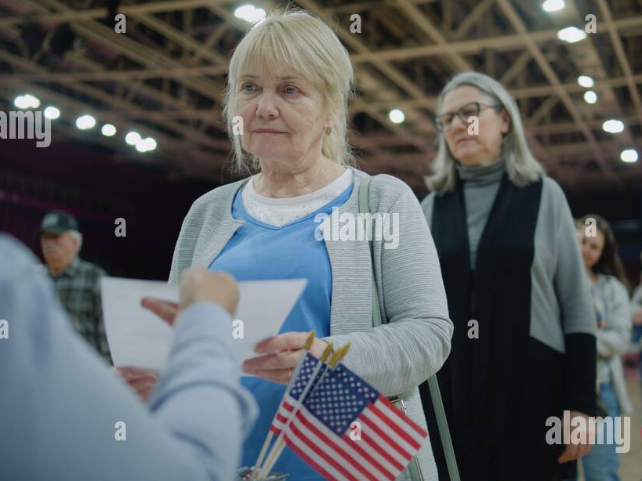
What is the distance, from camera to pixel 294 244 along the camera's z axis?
1.31m

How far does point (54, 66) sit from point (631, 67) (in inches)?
304

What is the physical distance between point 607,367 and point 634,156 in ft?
36.7

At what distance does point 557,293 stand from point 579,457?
520 millimetres

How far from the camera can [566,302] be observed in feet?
7.13

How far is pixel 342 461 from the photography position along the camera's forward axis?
1213 mm

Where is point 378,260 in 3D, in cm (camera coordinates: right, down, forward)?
(10, 4, 131)

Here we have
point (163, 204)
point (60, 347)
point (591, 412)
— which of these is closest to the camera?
point (60, 347)

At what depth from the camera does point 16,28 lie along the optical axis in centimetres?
844

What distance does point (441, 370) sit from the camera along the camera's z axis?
2253 millimetres

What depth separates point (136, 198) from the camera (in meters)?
8.73

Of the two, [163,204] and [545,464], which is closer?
[545,464]

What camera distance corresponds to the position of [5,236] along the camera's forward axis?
678 mm

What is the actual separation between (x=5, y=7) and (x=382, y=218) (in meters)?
8.02

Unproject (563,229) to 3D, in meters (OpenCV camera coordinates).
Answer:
(0.71, -0.03, 2.17)

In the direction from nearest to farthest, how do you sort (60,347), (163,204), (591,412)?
(60,347) < (591,412) < (163,204)

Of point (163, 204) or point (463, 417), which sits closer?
point (463, 417)

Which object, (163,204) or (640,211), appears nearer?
(163,204)

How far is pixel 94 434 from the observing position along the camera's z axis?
0.60 m

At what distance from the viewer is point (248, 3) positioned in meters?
7.75

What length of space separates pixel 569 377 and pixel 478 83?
94cm

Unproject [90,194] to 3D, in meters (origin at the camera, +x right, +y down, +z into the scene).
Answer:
(-2.69, -0.53, 8.92)

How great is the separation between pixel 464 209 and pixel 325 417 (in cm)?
121
